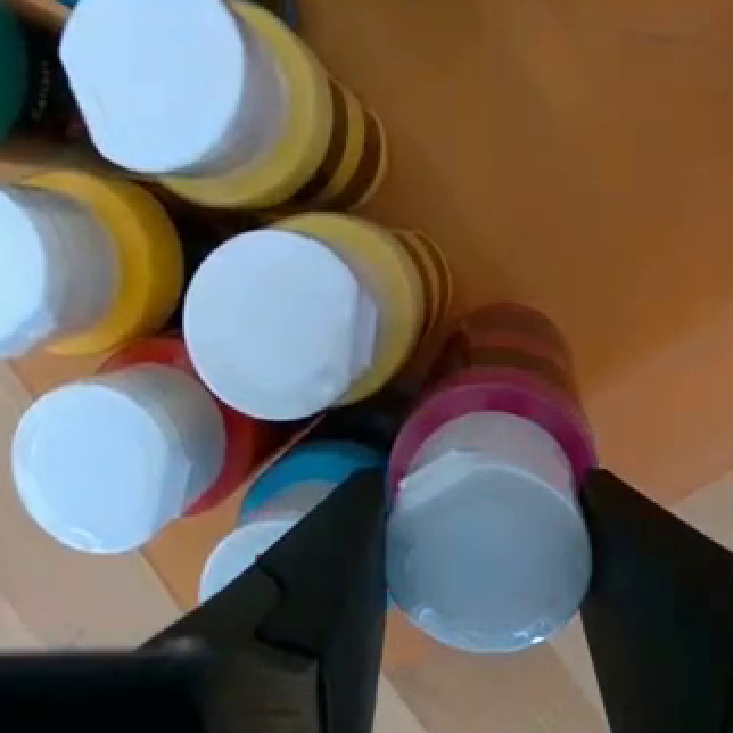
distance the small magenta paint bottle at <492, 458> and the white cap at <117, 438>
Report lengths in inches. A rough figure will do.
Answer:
Approx. 2 in
